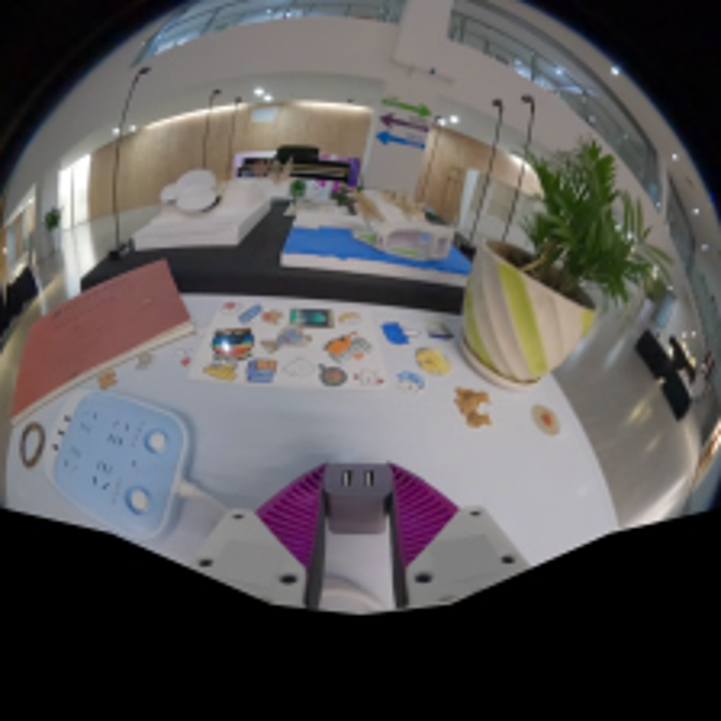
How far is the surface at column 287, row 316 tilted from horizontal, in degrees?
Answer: roughly 0°
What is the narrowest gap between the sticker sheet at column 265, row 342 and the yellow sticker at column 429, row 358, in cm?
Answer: roughly 4.0 cm
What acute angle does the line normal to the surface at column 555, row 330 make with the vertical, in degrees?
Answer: roughly 84°
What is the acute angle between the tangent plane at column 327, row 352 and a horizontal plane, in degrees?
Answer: roughly 1°
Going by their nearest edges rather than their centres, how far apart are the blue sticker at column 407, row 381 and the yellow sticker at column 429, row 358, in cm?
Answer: roughly 2.0 cm
